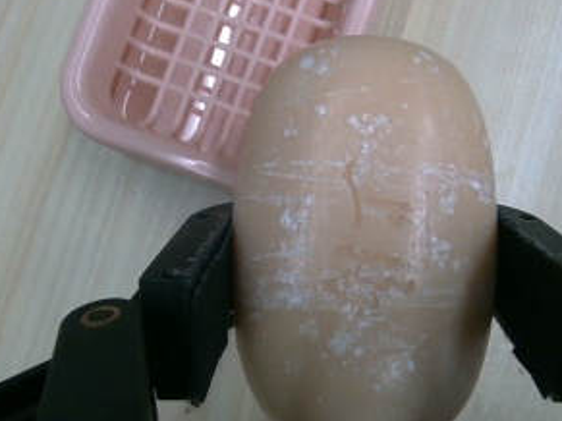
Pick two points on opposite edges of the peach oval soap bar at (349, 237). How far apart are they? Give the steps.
True span ≈ 5.0 cm
Endpoints: (236, 237), (495, 237)
Span in pixels = 495 - 236 = 259 px
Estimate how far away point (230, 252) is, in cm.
8.4
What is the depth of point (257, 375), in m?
0.079
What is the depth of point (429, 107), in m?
0.076
